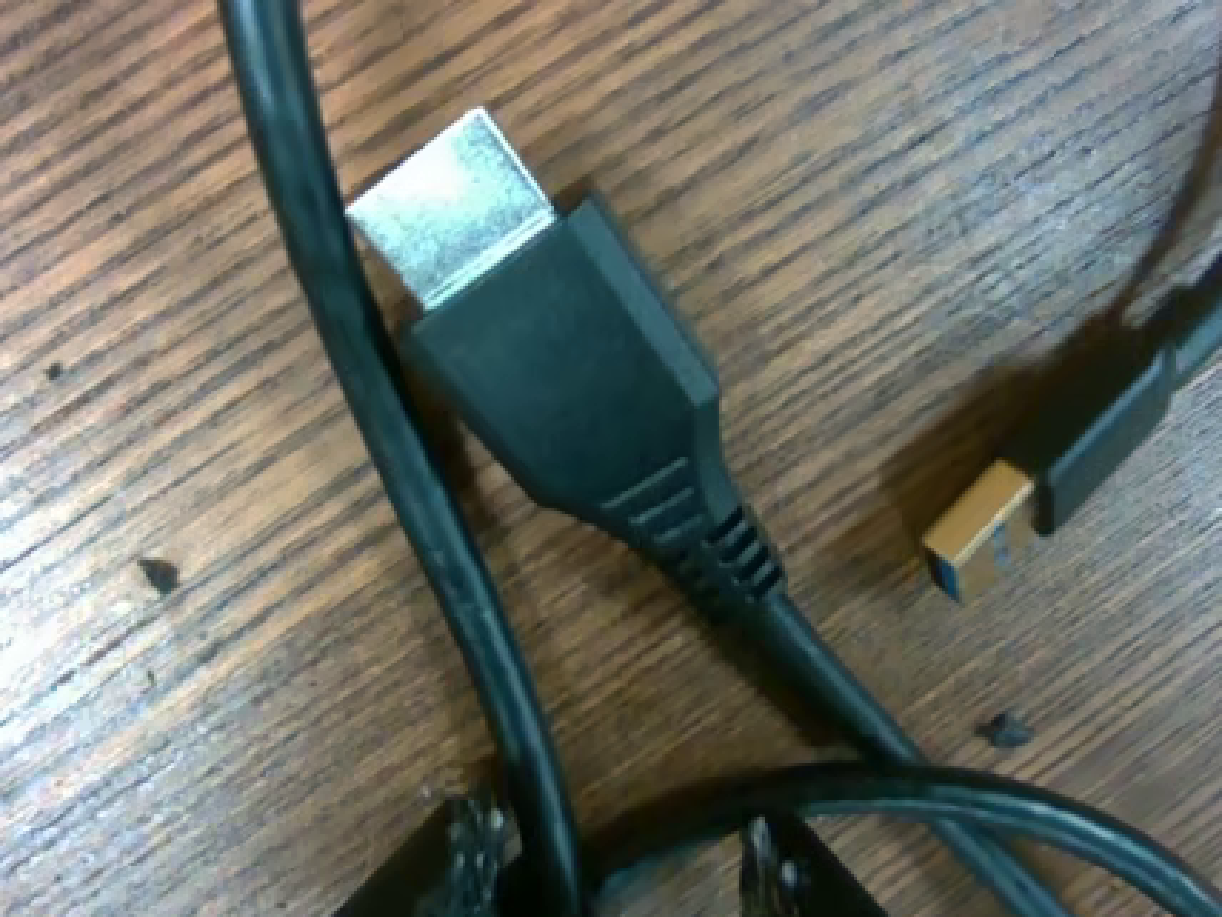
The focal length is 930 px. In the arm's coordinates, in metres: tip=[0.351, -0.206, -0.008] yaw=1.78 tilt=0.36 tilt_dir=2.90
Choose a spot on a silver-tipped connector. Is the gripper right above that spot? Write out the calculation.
Silver-tipped connector: pixel (452, 212)
Where the gripper would land: (612, 817)
Gap right in the picture ≈ -0.016 m
Gap up in the picture ≈ 0.061 m
Picture right, in the arm's axes = (cos(yaw), sin(yaw)) = (cos(1.78), sin(1.78)) = (-0.208, 0.978)
Picture up, in the arm's axes = (-sin(yaw), cos(yaw)) = (-0.978, -0.208)
Move = gap right × picture right + gap up × picture up = -0.016 × (-0.208, 0.978) + 0.061 × (-0.978, -0.208) = (-0.056, -0.028) m
New position = tip + move = (0.351, -0.206) + (-0.056, -0.028) = (0.295, -0.234) m
Length of the move = √((-0.056)² + (-0.028)²) = 0.063 m
Lined up (within 0.02 m)? 0.063 ≥ 0.02, so no
